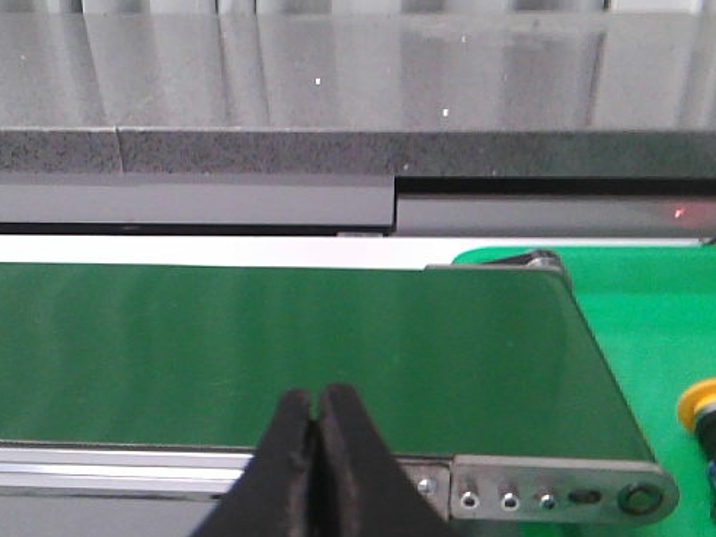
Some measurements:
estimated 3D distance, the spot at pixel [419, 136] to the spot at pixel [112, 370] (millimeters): 326
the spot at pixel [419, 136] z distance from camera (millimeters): 562
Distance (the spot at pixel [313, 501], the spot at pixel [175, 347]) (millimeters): 263
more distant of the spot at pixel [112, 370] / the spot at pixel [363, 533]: spot at pixel [112, 370]
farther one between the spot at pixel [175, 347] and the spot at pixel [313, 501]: spot at pixel [175, 347]
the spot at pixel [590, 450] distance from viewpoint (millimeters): 281
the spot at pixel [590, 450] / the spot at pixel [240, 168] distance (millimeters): 375
